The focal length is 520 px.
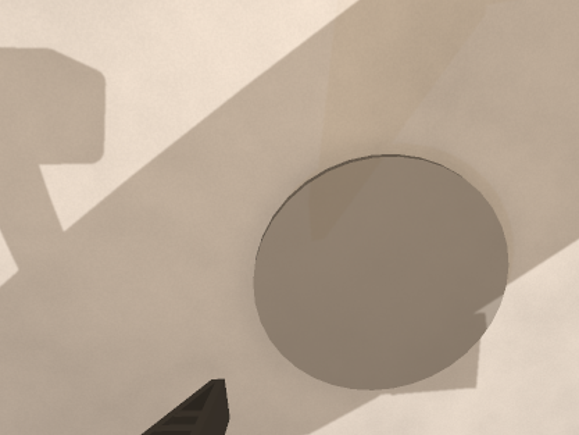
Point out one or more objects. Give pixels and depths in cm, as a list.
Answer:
- coaster (381, 271): 19.0 cm

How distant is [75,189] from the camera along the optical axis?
0.598 ft

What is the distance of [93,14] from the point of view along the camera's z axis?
16.4cm

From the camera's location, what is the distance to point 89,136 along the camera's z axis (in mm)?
176

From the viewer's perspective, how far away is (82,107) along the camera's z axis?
173mm

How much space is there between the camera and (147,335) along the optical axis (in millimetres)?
201

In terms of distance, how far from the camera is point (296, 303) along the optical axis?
194 millimetres

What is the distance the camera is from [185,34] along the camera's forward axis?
16.6cm

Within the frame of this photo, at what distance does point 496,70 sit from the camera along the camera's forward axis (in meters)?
0.170

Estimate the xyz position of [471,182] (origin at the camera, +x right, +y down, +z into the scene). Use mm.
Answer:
(66, -13, 183)

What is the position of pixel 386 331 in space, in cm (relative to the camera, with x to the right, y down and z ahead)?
(3.8, 4.4, 19.9)
